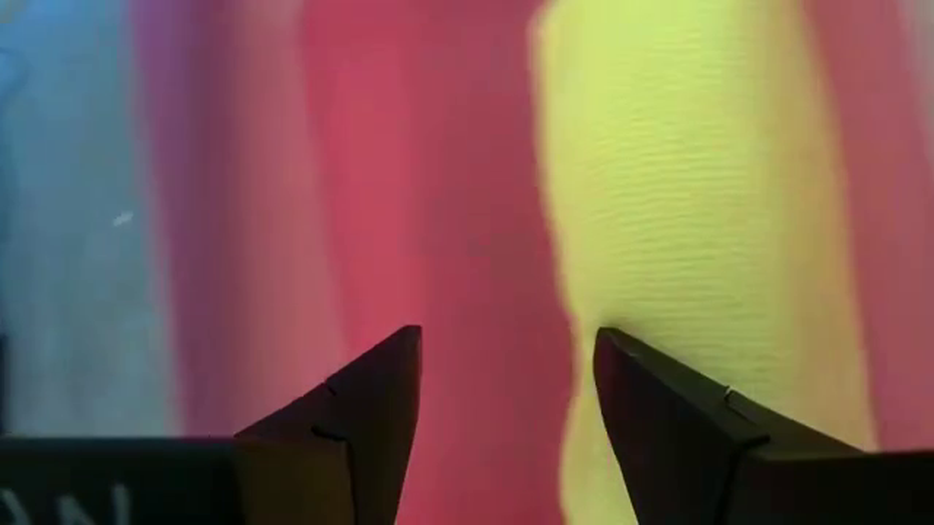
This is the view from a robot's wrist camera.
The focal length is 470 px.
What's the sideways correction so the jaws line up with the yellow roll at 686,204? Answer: 0.034 metres right
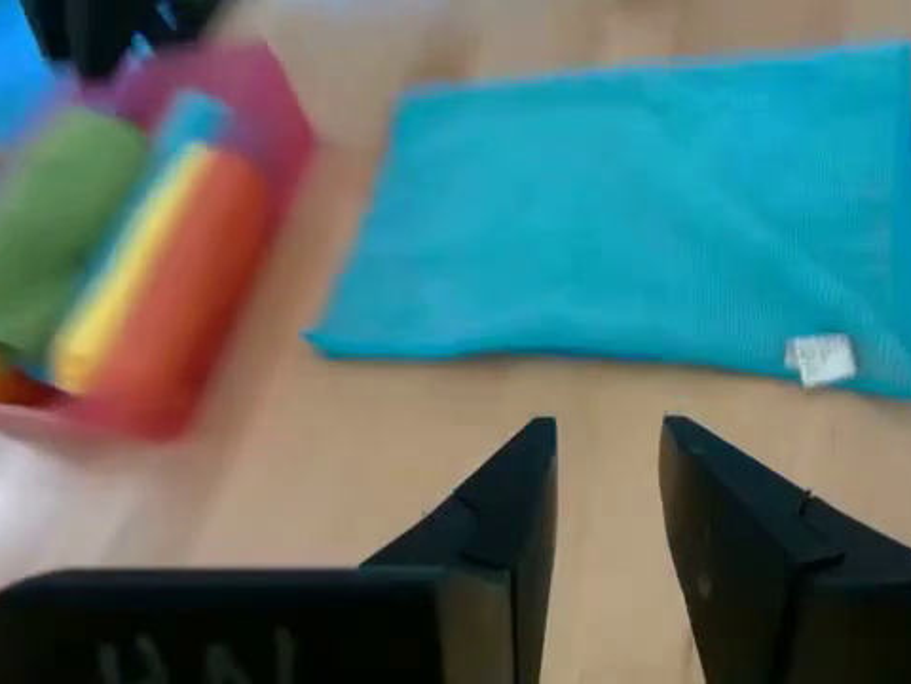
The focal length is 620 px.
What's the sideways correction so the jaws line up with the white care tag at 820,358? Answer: 0.104 metres right
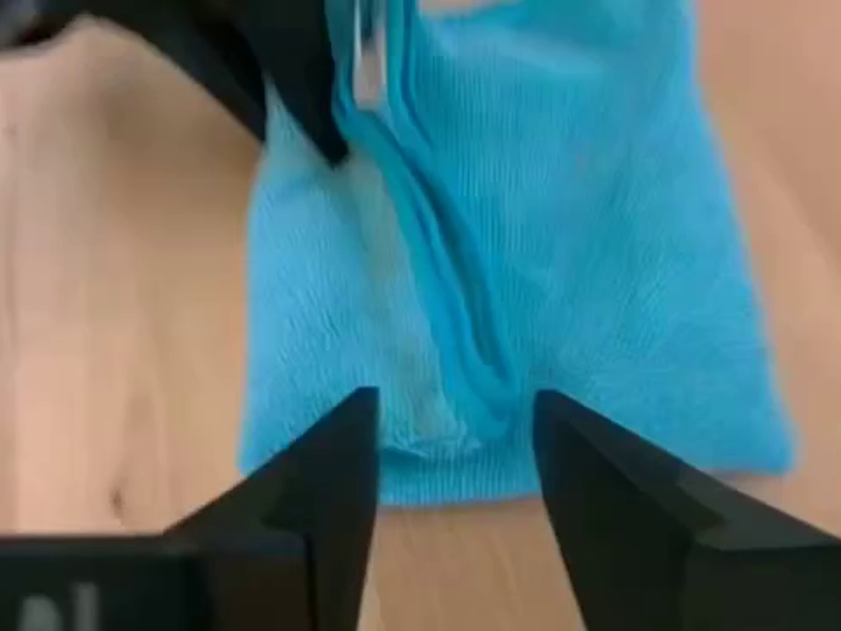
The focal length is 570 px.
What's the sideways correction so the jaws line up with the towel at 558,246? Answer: 0.027 metres right
